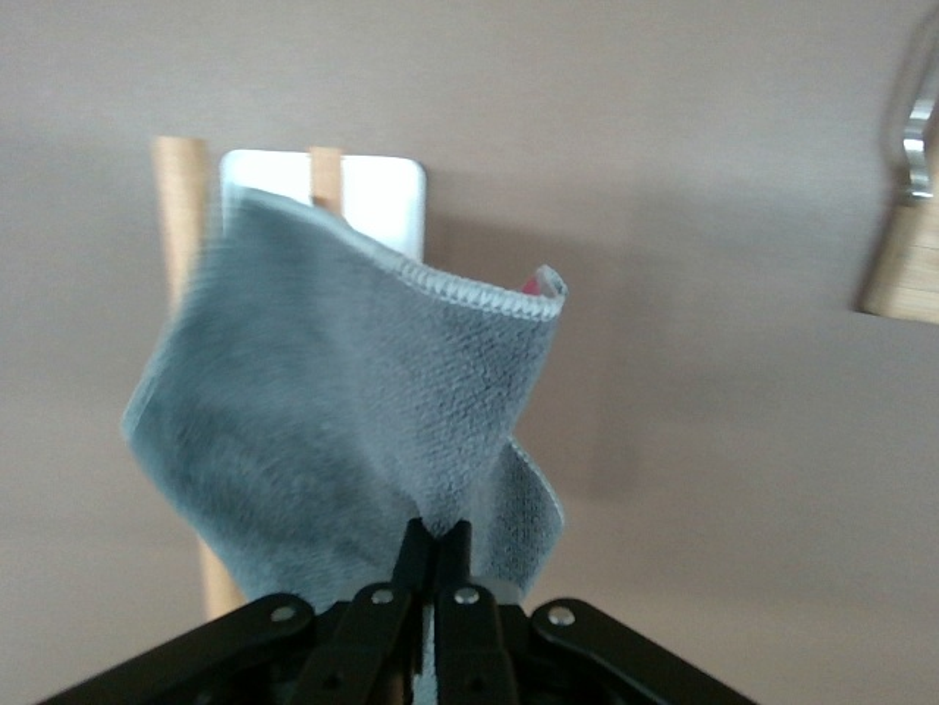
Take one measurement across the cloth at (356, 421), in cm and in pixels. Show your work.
Actual size ≈ 12.9 cm
Endpoints: (146, 365), (539, 471)
Apparent size = √((539 − 146)² + (471 − 365)²) = 407 px
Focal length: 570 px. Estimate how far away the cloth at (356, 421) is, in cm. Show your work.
Distance = focal length × actual size / apparent size = 570 × 12.9 / 407 = 18.1 cm
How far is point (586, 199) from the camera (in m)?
0.315
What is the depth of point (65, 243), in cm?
32.3
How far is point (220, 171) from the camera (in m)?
0.311
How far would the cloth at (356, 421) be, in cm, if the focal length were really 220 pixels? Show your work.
Distance = focal length × actual size / apparent size = 220 × 12.9 / 407 = 7.0 cm
